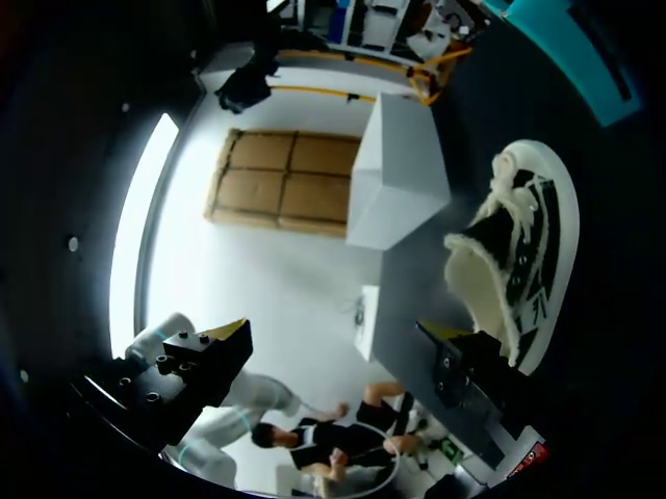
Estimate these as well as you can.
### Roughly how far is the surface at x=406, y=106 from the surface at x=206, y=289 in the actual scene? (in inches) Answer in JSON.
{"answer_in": 67.9}

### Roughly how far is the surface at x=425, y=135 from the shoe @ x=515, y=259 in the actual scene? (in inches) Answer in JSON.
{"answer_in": 15.2}

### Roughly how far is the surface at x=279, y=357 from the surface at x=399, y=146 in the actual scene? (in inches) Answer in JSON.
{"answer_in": 61.8}

